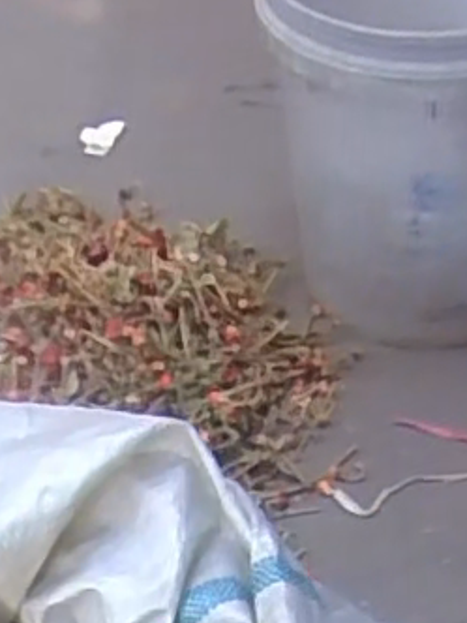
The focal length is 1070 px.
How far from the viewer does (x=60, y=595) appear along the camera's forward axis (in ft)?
2.009

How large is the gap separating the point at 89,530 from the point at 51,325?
45.9 cm

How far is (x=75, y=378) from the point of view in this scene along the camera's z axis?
40.19 inches

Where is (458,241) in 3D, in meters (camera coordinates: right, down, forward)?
(0.212, -0.066, 1.004)

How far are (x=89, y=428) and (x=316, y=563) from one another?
35.5cm

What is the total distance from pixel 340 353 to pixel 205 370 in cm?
16.3

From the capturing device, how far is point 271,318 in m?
1.103

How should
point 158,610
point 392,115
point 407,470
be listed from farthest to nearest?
point 407,470 → point 392,115 → point 158,610

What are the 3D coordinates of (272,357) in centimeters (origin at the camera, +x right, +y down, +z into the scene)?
(3.9, 4.6, 105.9)

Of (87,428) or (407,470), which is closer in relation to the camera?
(87,428)

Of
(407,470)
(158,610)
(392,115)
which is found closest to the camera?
(158,610)

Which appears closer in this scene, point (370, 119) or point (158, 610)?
point (158, 610)

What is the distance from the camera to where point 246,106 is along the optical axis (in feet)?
4.702

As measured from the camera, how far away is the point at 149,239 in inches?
45.90

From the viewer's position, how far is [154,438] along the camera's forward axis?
638 millimetres

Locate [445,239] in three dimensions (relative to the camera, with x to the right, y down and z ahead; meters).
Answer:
(0.198, -0.067, 0.998)

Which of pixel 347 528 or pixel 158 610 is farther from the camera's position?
pixel 347 528

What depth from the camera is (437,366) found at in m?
1.080

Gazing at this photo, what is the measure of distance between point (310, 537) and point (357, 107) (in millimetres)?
371

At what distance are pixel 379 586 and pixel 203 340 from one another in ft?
0.948

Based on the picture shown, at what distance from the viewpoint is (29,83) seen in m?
1.583

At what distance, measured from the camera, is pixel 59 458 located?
24.43 inches

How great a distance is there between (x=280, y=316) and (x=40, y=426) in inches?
19.34
